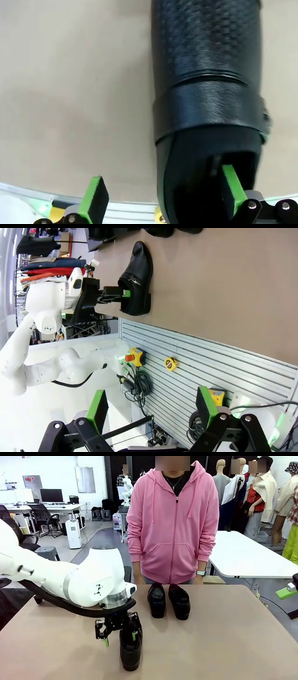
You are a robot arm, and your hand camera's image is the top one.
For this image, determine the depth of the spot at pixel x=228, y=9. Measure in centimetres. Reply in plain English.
The distance between the lens and the spot at pixel x=228, y=9 is 11.3 cm.
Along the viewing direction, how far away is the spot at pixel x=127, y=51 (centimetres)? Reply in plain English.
The distance between the lens and the spot at pixel x=127, y=51 is 16.8 cm.
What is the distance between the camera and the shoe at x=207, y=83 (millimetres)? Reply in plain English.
From where the picture was taken, the shoe at x=207, y=83 is about 111 mm away.
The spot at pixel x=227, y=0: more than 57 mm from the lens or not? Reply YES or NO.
YES.
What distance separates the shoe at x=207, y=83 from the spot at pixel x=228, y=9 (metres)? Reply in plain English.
A straight line from the shoe at x=207, y=83 to the spot at pixel x=228, y=9 would be 0.051 m long.
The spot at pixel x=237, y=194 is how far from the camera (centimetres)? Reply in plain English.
The distance between the lens and the spot at pixel x=237, y=194 is 9.5 cm.
